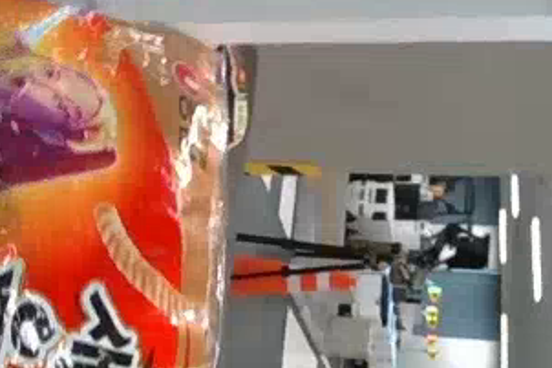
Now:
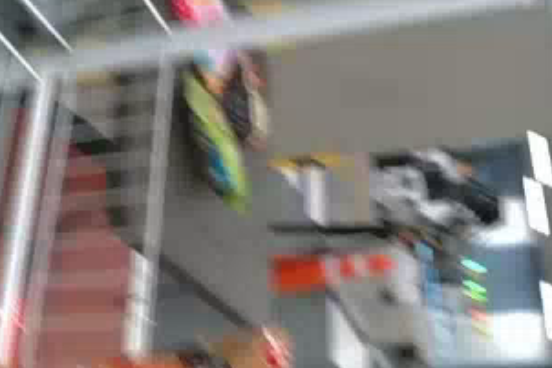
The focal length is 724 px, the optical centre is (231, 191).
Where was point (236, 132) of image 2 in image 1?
hidden
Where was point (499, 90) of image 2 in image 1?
[500, 120]
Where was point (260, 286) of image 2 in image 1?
hidden
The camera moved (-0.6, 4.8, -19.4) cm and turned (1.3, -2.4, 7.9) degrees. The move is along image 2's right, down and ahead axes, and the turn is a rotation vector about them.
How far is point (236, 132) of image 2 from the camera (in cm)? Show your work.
Same point in image 1: hidden, so can't triangulate
Estimated depth ≈ 137.8 cm
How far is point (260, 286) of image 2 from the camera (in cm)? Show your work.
Same point in image 1: hidden, so can't triangulate
Estimated depth ≈ 157.9 cm
